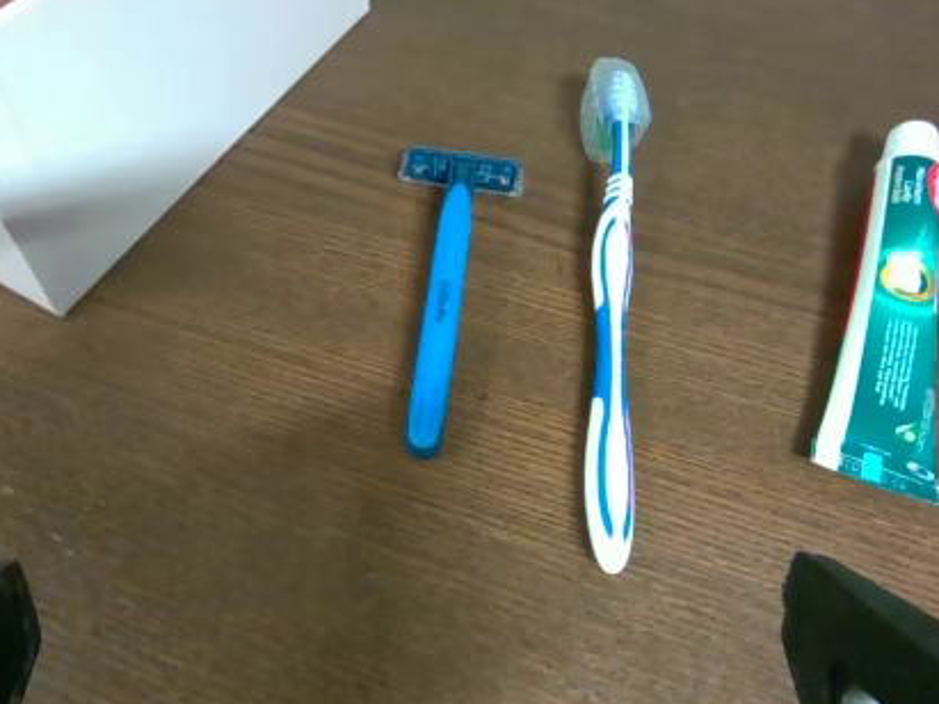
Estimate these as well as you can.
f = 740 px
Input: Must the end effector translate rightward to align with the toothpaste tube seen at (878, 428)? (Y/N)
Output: Y
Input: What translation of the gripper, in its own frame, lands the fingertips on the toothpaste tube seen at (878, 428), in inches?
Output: right by 5.4; down by 1.6; forward by 4.2
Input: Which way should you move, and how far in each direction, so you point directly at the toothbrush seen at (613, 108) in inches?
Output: right by 3.1; up by 1.3
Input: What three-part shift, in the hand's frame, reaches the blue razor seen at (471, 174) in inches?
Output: right by 1.1; up by 0.5; forward by 7.4
